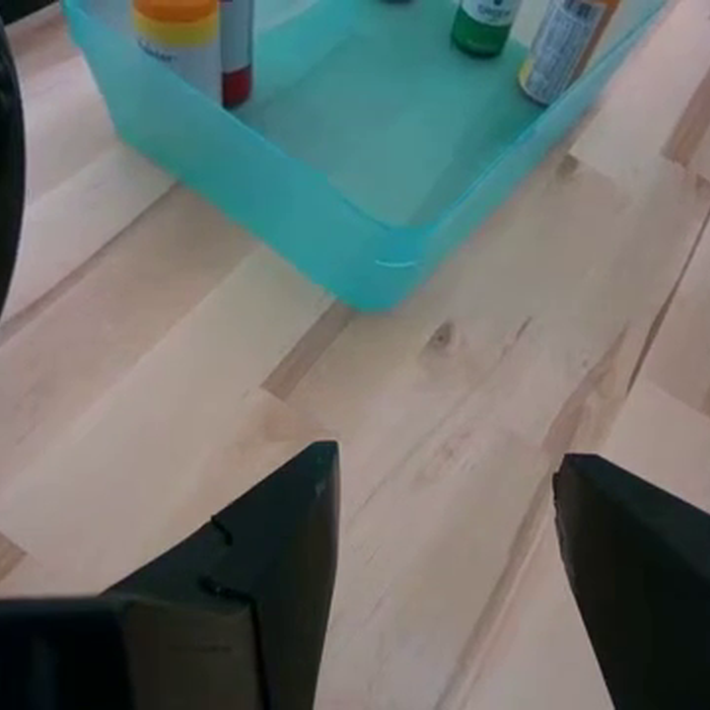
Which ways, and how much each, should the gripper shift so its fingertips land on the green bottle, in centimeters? To get to the green bottle: 3.4 cm right, 11.0 cm up and 32.1 cm forward.
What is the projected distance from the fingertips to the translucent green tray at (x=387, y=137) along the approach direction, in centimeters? About 26.3 cm, forward only.
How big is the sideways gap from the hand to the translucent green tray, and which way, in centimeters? Around 1.6 cm left.
